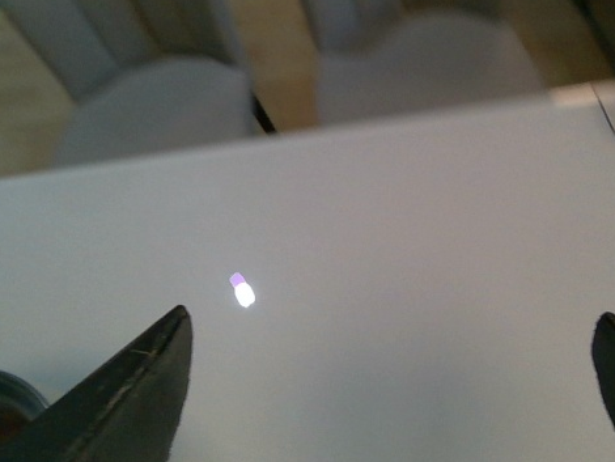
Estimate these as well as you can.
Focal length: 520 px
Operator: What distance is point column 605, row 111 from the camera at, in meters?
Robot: 0.567 m
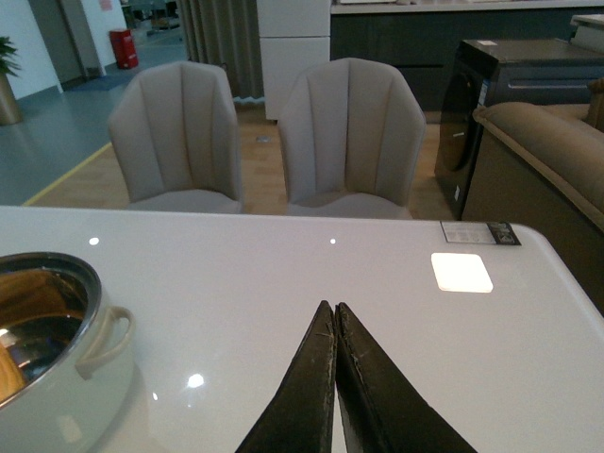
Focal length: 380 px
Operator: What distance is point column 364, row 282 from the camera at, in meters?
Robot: 0.630 m
